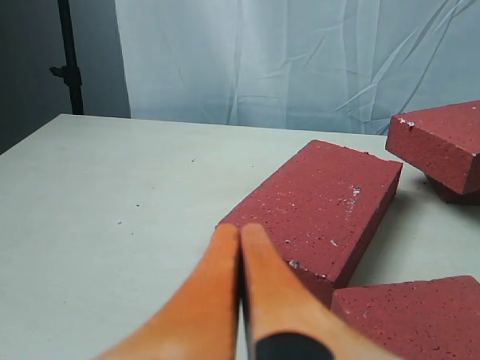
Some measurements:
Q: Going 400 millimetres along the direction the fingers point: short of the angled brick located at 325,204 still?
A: no
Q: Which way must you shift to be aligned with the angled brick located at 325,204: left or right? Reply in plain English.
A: That's right.
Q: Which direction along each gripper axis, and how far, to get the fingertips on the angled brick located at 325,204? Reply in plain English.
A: The gripper should go 91 millimetres right, 123 millimetres down and 260 millimetres forward.
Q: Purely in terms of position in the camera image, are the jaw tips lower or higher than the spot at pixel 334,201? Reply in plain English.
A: The jaw tips are lower in the camera image.
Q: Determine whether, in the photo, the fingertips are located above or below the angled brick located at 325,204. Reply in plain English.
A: The fingertips appear below the angled brick located at 325,204 in the photo.
